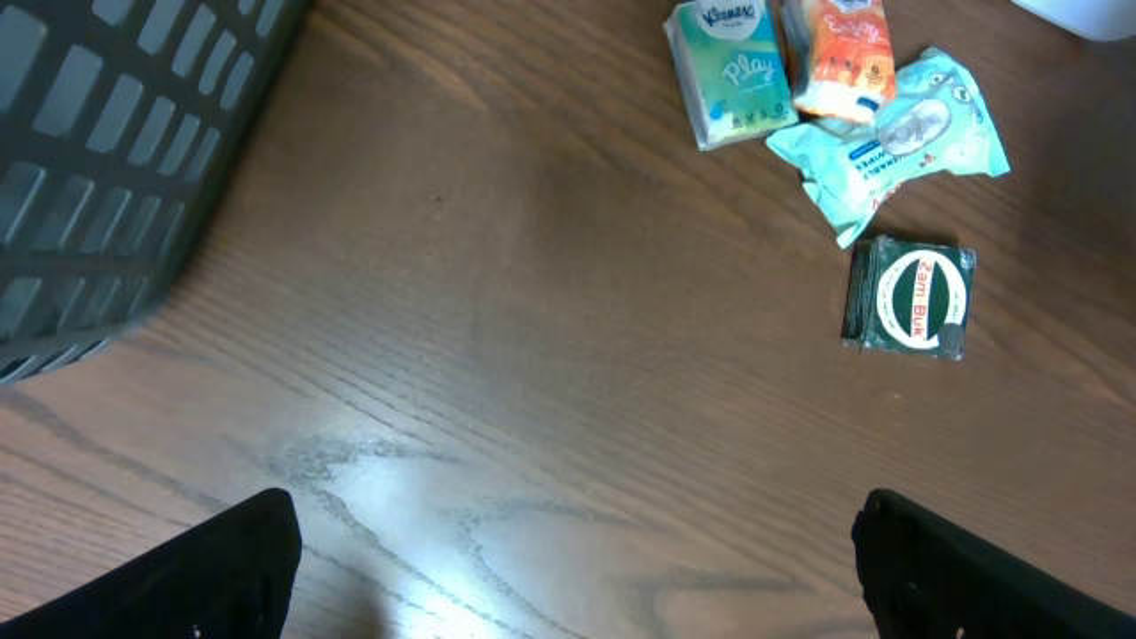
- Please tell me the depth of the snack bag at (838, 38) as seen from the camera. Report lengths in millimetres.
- 288 mm
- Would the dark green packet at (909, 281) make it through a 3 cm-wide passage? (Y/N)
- N
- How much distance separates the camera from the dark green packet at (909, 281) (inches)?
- 12.7 in
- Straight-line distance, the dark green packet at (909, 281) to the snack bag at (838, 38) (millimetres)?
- 137 mm
